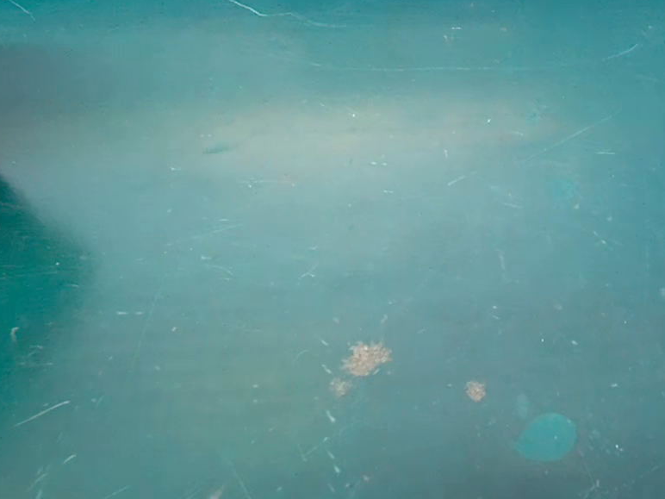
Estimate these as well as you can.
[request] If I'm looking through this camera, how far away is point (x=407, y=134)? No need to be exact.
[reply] I'd estimate 0.31 m.
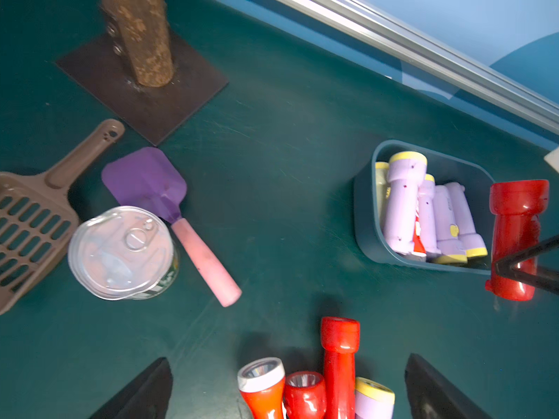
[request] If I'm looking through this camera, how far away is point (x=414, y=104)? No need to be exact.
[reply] I'd estimate 0.46 m.
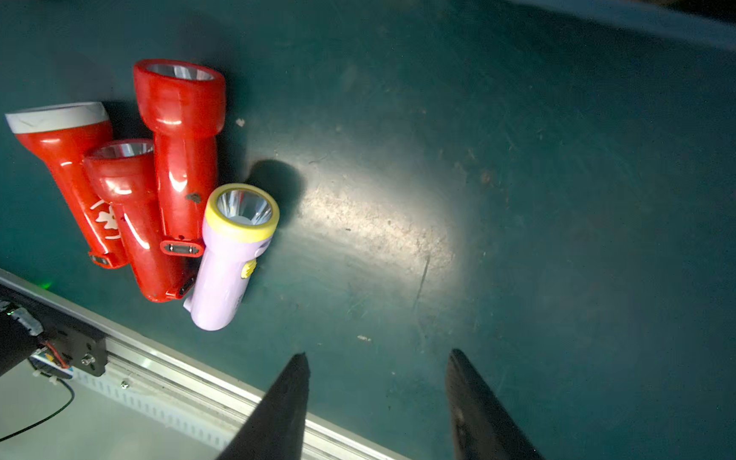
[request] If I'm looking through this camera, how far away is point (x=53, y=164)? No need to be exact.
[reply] I'd estimate 0.19 m.
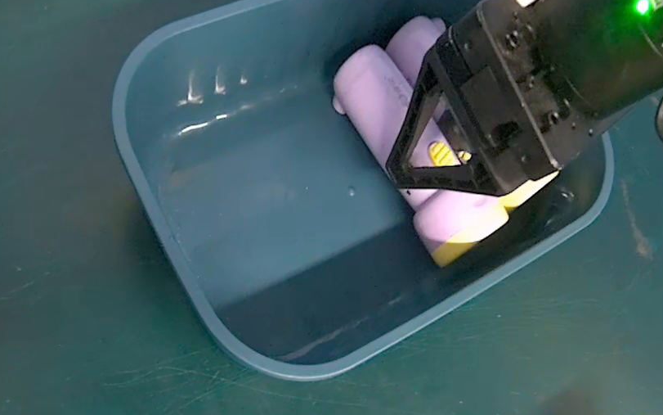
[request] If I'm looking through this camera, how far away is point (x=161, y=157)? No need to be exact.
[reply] I'd estimate 0.30 m.
